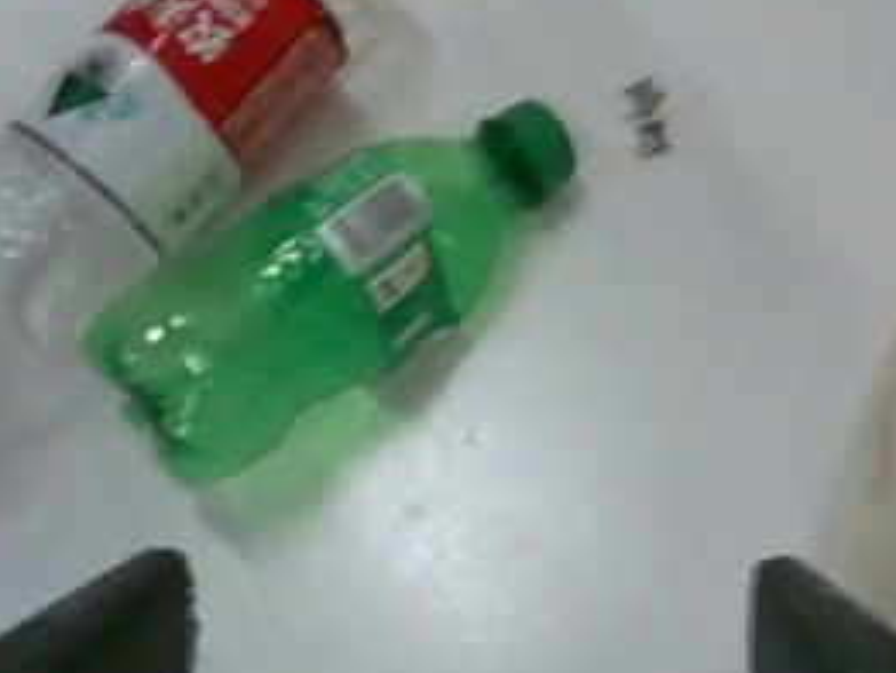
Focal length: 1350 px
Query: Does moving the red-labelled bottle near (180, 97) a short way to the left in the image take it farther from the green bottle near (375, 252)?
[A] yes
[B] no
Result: A
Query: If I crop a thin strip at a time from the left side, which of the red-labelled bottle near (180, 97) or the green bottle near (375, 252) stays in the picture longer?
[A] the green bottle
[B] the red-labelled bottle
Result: A
